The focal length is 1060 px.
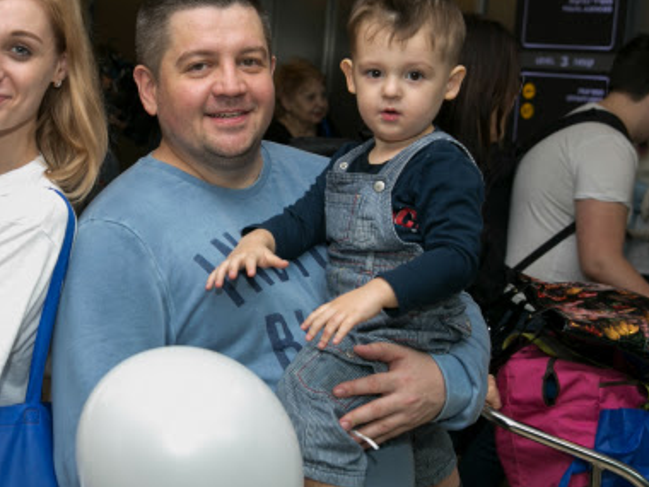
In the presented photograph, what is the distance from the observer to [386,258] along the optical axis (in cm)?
196

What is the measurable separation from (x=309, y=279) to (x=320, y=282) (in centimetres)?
3

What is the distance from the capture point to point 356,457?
1844 mm

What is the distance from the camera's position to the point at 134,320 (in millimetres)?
1698

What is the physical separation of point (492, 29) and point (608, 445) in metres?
1.37

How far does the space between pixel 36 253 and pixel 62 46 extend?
1.50 ft

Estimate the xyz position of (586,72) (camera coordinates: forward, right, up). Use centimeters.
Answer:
(529, 126, 83)

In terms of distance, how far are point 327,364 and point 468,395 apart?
302 mm

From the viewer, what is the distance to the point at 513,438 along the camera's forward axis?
2.69 metres

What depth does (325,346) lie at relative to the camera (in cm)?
173

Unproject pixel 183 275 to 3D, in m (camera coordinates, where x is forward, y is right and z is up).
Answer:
(1.81, -0.24, -0.06)

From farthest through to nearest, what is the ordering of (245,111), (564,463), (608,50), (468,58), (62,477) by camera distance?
1. (608,50)
2. (468,58)
3. (564,463)
4. (245,111)
5. (62,477)

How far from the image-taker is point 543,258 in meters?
3.69

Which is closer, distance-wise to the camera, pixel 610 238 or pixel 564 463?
pixel 564 463

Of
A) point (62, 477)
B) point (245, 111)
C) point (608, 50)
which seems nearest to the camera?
point (62, 477)

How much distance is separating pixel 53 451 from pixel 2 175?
527mm

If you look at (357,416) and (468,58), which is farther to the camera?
(468,58)

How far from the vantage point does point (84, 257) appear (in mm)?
1730

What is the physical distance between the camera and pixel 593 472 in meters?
2.55

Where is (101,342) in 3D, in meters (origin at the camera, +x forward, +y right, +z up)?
(1.66, -0.35, -0.16)

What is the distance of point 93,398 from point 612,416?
1576mm

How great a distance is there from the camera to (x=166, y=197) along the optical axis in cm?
189

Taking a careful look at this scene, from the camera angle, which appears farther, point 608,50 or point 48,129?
point 608,50
